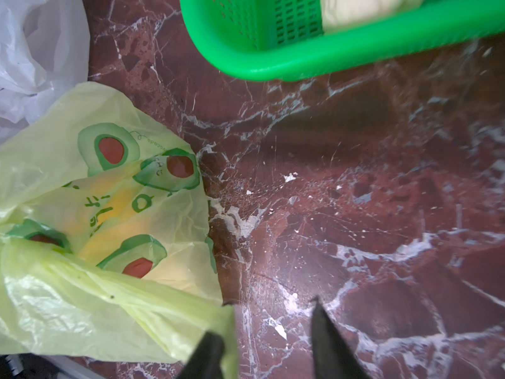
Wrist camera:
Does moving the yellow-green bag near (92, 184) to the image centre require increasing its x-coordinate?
Yes
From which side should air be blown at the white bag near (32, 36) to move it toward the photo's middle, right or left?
Left
